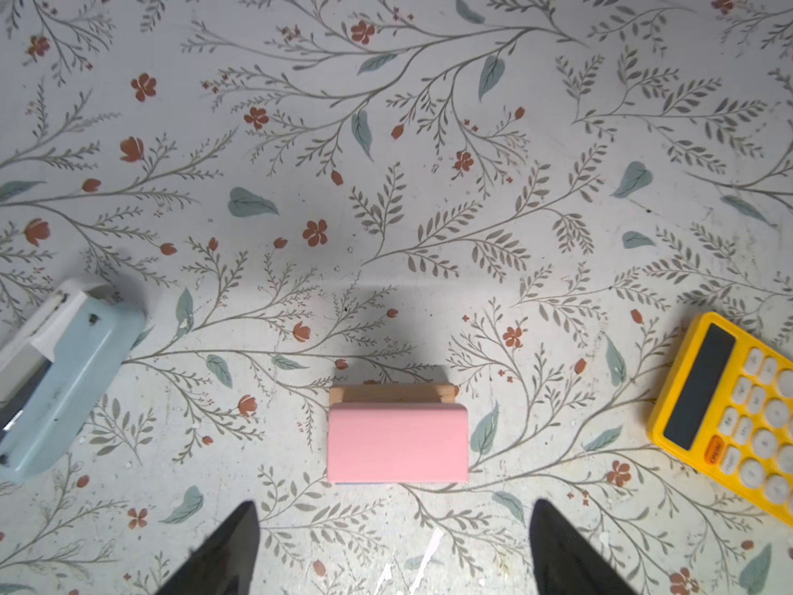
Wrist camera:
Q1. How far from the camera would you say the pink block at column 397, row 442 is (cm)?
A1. 15.1 cm

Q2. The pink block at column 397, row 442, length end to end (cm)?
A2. 5.9 cm

